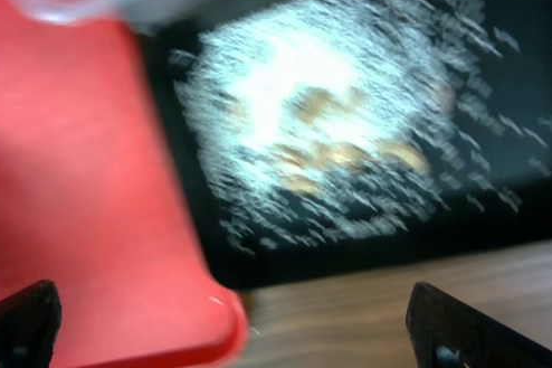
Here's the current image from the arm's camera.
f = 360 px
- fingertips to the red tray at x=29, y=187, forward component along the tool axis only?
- 20.8cm
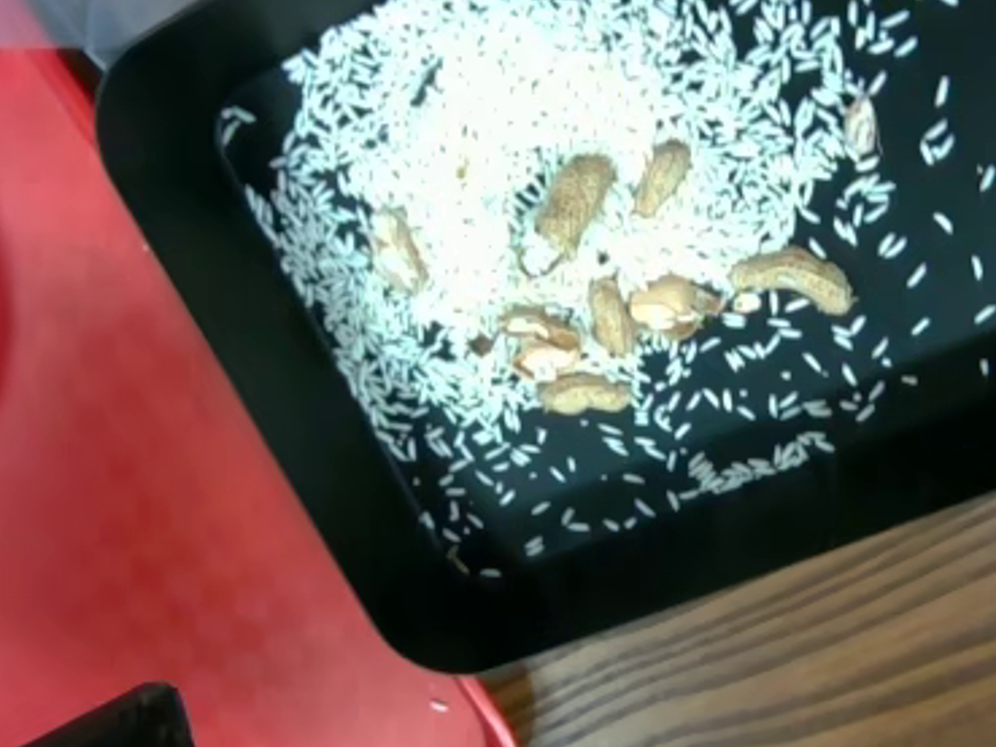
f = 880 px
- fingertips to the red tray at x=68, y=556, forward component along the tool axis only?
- 17.5cm
